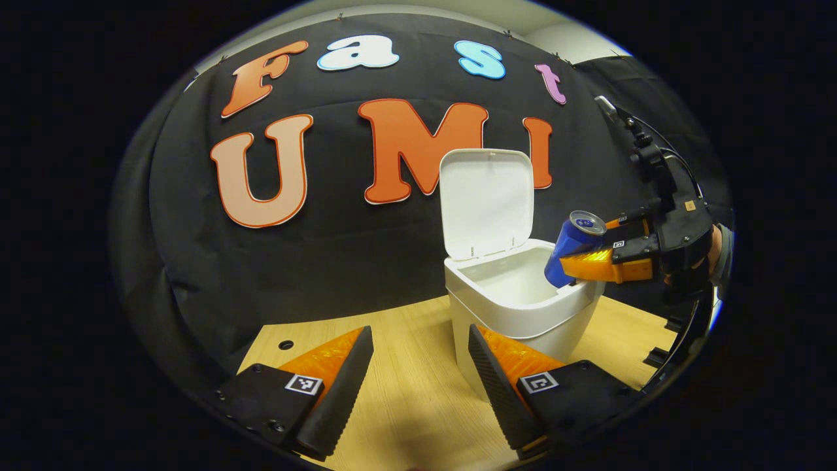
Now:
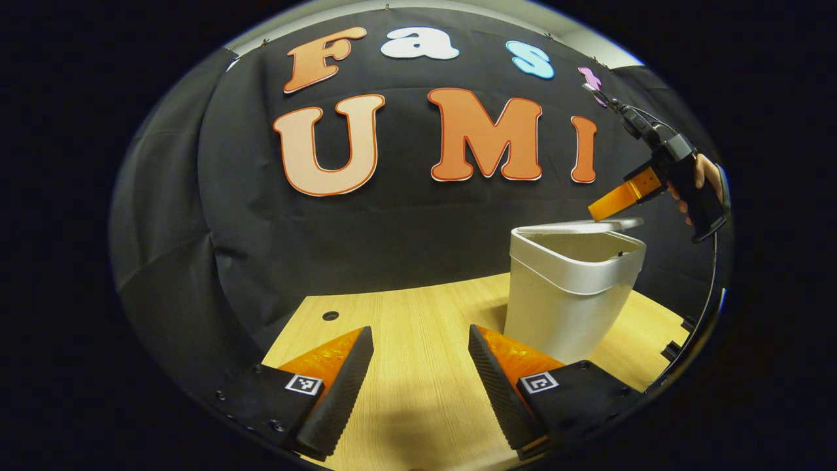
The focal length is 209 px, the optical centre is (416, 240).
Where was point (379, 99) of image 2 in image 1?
[307, 119]
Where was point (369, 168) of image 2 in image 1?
[299, 196]
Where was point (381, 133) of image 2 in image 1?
[310, 156]
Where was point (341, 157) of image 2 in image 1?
[272, 185]
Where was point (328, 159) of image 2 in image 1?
[261, 189]
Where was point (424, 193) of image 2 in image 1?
[360, 217]
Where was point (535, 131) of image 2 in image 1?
[479, 138]
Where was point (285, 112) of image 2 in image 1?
[221, 139]
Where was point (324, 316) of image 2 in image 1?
[280, 346]
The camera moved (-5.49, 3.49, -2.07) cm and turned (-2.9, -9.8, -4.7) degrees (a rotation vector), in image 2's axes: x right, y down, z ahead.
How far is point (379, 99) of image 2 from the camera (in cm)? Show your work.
Same point in image 1: (307, 119)
Lens distortion: too large to triangulate
Depth by eye ≈ 33.8 cm
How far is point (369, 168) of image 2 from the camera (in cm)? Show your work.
Same point in image 1: (299, 196)
Lens distortion: too large to triangulate
Depth by eye ≈ 39.9 cm
